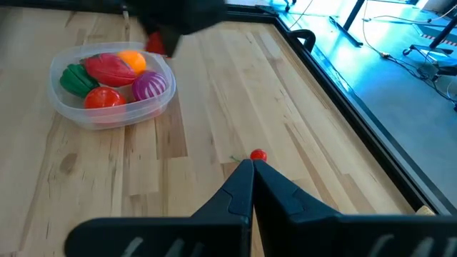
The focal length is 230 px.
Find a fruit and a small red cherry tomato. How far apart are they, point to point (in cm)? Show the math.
Fruit: at (78, 83), depth: about 34.2 cm
Small red cherry tomato: at (260, 153), depth: about 35.4 cm
Gap in the image plane: about 29.1 cm
Depth gap = 35.4 - 34.2 = 1.2 cm
Total distance = sqrt(gap in the image plane^2 + depth gap^2) = sqrt(29.1^2 + 1.2^2) = 29.1 cm
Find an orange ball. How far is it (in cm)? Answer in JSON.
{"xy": [131, 56], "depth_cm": 39.2}
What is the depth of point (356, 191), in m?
0.36
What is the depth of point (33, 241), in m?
0.24
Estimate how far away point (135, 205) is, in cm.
28.0
